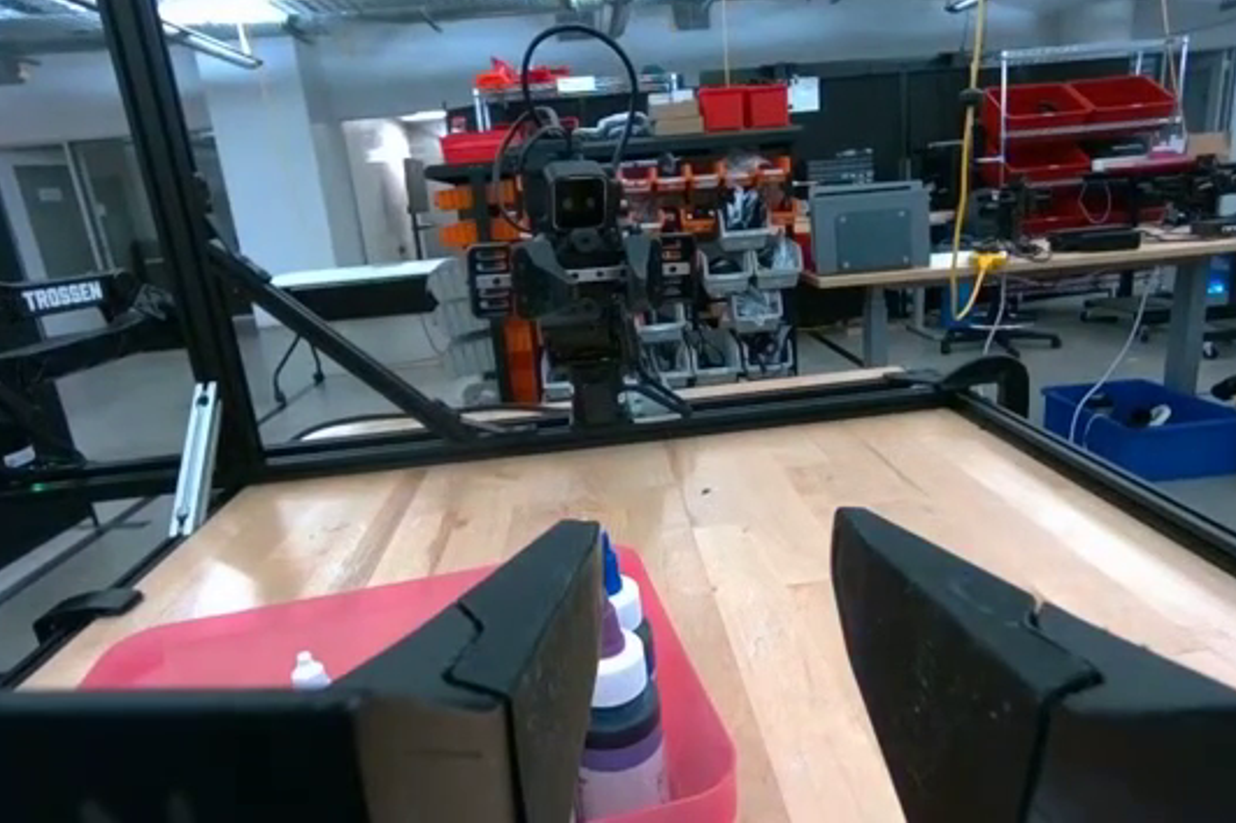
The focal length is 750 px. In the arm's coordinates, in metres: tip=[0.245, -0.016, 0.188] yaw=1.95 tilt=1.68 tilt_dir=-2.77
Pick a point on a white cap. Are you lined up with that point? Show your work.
White cap: at (626, 600)
Spot straight below the gripper: below the picture
Error right in the picture ≈ -0.027 m
Error up in the picture ≈ 0.144 m
Picture right, in the arm's axes = (cos(yaw), sin(yaw)) = (cos(1.95), sin(1.95)) = (-0.370, 0.929)
Picture up, in the arm's axes = (-sin(yaw), cos(yaw)) = (-0.929, -0.370)
Move = error right × picture right + error up × picture up = -0.027 × (-0.370, 0.929) + 0.144 × (-0.929, -0.370) = (-0.124, -0.078) m
Target = tip + move = (0.245, -0.016) + (-0.124, -0.078) = (0.121, -0.094) m
Distance to move = √((-0.124)² + (-0.078)²) = 0.146 m
Lined up (within 0.02 m)? 0.146 ≥ 0.02, so no
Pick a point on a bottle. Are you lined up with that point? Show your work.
Bottle: at (626, 779)
Spot straight below the gripper: below the picture
Error right in the picture ≈ -0.032 m
Error up in the picture ≈ 0.113 m
Picture right, in the arm's axes = (cos(yaw), sin(yaw)) = (cos(1.95), sin(1.95)) = (-0.370, 0.929)
Picture up, in the arm's axes = (-sin(yaw), cos(yaw)) = (-0.929, -0.370)
Move = error right × picture right + error up × picture up = -0.032 × (-0.370, 0.929) + 0.113 × (-0.929, -0.370) = (-0.093, -0.072) m
Target = tip + move = (0.245, -0.016) + (-0.093, -0.072) = (0.152, -0.088) m
Distance to move = √((-0.093)² + (-0.072)²) = 0.118 m
Lined up (within 0.02 m)? 0.118 ≥ 0.02, so no
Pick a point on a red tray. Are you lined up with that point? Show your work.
Red tray: at (217, 652)
Spot straight below the gripper: below the picture
Error right in the picture ≈ -0.234 m
Error up in the picture ≈ 0.215 m
Picture right, in the arm's axes = (cos(yaw), sin(yaw)) = (cos(1.95), sin(1.95)) = (-0.370, 0.929)
Picture up, in the arm's axes = (-sin(yaw), cos(yaw)) = (-0.929, -0.370)
Move = error right × picture right + error up × picture up = -0.234 × (-0.370, 0.929) + 0.215 × (-0.929, -0.370) = (-0.113, -0.297) m
Target = tip + move = (0.245, -0.016) + (-0.113, -0.297) = (0.132, -0.313) m
Distance to move = √((-0.113)² + (-0.297)²) = 0.318 m
Lined up (within 0.02 m)? 0.318 ≥ 0.02, so no
